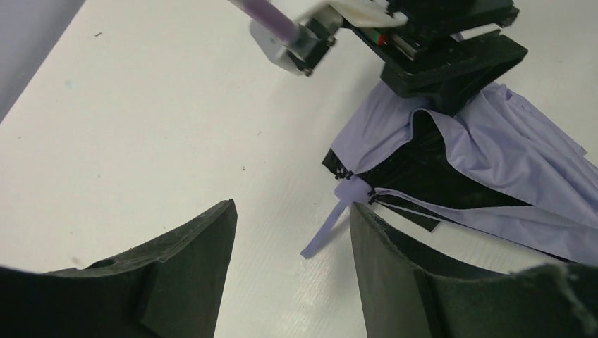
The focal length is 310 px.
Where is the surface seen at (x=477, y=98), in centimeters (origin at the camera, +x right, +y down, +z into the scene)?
(13.7, -5.8, 23.9)

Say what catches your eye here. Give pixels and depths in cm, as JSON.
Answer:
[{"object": "thin lavender strap", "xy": [324, 229], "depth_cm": 28.9}, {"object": "umbrella", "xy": [493, 155], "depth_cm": 22.5}]

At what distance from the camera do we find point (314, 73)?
0.345 m

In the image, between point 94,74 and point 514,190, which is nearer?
point 514,190

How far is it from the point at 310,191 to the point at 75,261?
302mm

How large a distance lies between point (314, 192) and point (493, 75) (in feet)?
0.592

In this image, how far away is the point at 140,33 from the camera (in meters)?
0.435

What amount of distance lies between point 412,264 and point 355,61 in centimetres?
30.0

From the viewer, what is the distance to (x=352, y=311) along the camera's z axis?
274 millimetres

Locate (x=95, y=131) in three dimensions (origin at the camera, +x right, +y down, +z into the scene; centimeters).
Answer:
(-28.1, -5.6, 41.0)

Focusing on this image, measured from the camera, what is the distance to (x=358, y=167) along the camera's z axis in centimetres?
24.3

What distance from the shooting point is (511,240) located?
25.5 cm

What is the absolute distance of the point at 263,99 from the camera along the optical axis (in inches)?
13.91

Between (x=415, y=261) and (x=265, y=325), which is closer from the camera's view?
(x=415, y=261)

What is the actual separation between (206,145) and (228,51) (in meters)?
0.126

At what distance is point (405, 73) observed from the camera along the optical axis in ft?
0.547

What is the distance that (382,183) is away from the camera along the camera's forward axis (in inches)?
10.50

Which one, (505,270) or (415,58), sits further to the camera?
(505,270)
